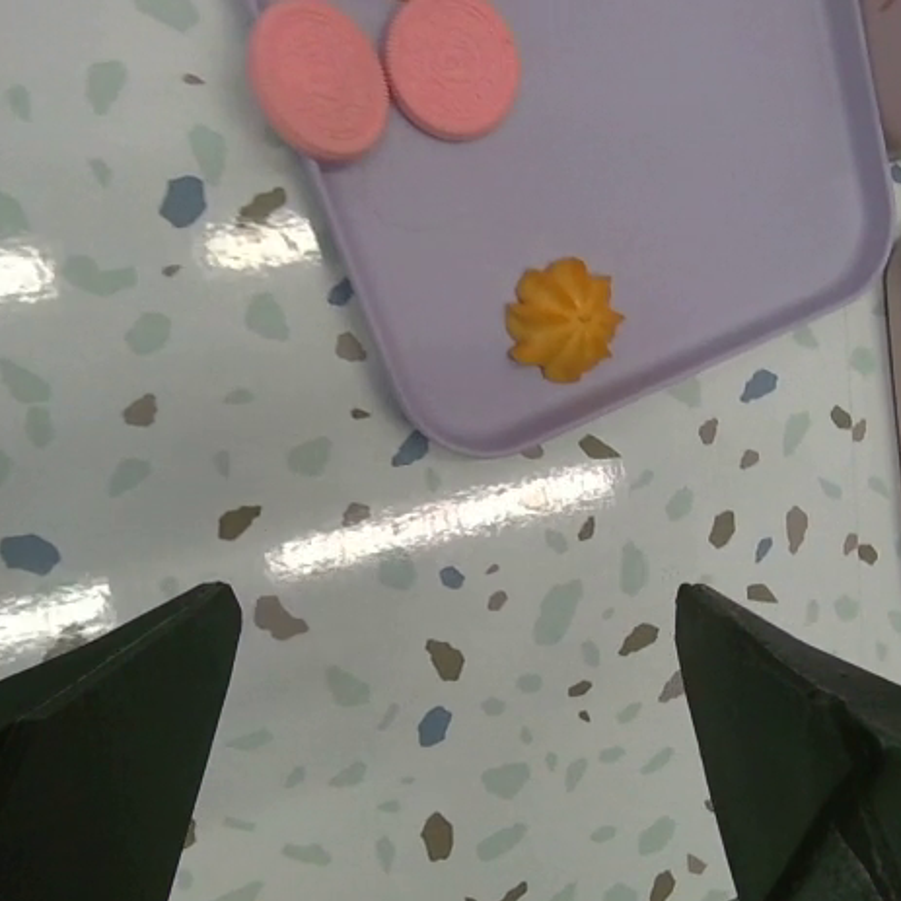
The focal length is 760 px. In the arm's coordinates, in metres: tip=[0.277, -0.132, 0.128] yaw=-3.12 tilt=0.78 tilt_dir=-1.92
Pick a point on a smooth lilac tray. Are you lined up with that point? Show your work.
Smooth lilac tray: pixel (691, 146)
Going straight down, the gripper lands at: (349, 505)
Gap right in the image ≈ 0.129 m
Gap up in the image ≈ 0.129 m
Image right, in the arm's axes = (cos(yaw), sin(yaw)) = (cos(-3.12), sin(-3.12)) = (-1.000, -0.022)
Image up, in the arm's axes = (-sin(yaw), cos(yaw)) = (0.022, -1.000)
Move = gap right * image right + gap up * image up = 0.129 * (-1.000, -0.022) + 0.129 * (0.022, -1.000) = (-0.126, -0.132) m
Target = tip + move = (0.277, -0.132) + (-0.126, -0.132) = (0.151, -0.264) m
Distance to move = sqrt((-0.126)^2 + (-0.132)^2) = 0.182 m
Lined up (within 0.02 m)? 0.182 >= 0.02, so no
